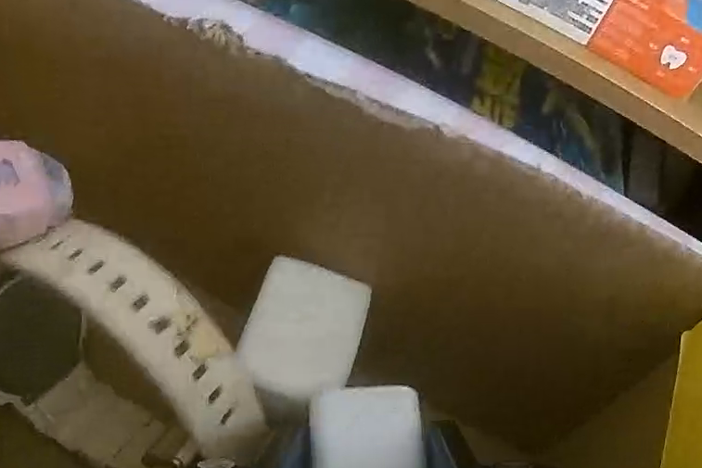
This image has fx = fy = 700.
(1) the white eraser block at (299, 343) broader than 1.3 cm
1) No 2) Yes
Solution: 2
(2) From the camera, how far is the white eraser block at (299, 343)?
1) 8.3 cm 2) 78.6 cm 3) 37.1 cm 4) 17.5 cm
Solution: 4
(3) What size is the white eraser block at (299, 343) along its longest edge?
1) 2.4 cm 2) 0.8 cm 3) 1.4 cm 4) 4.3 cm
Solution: 4
